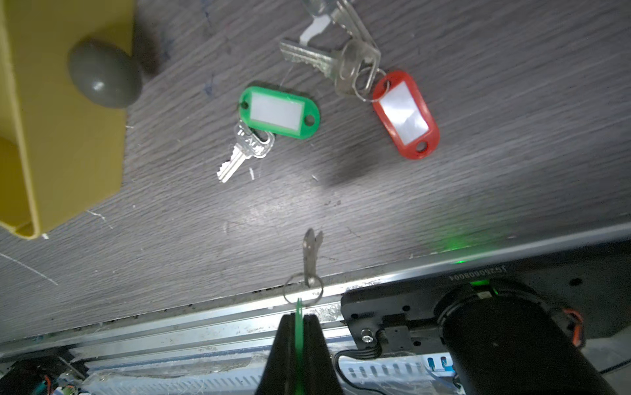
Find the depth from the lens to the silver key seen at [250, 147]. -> 14 cm
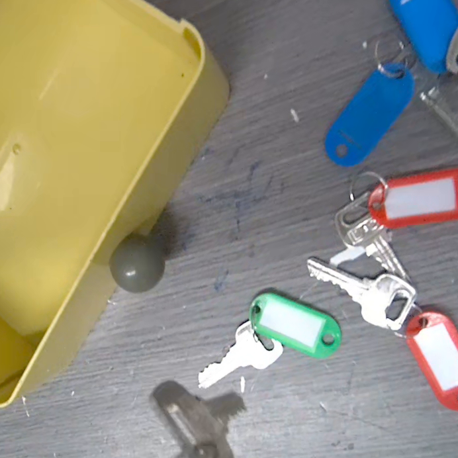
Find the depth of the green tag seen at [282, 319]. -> 24 cm
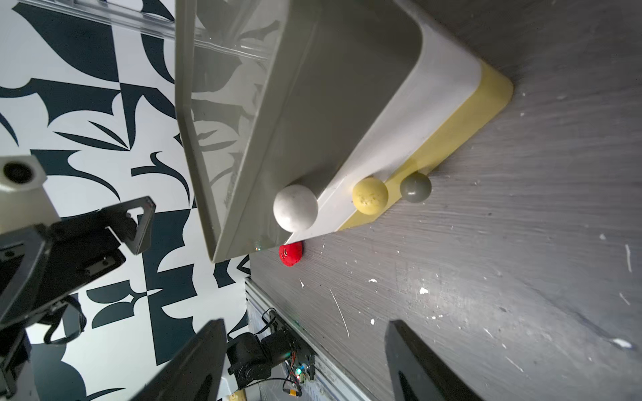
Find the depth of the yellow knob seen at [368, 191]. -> 18 cm
